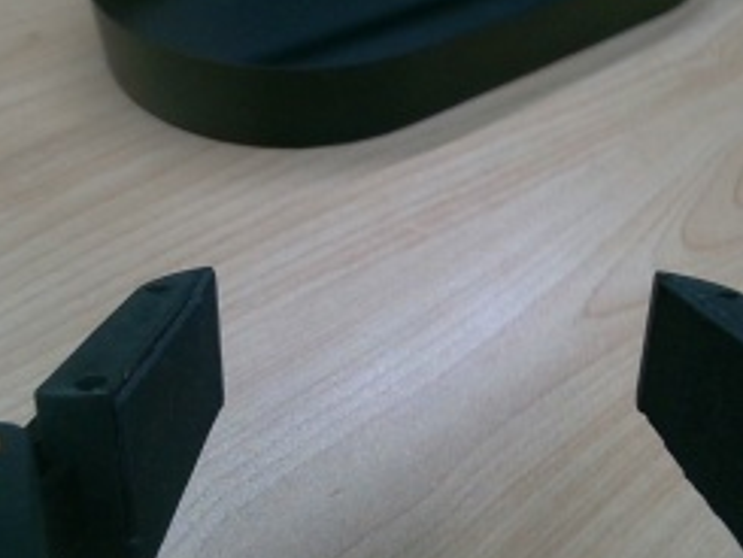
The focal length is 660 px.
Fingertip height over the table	5 cm.
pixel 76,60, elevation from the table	0 cm.
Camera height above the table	15 cm.
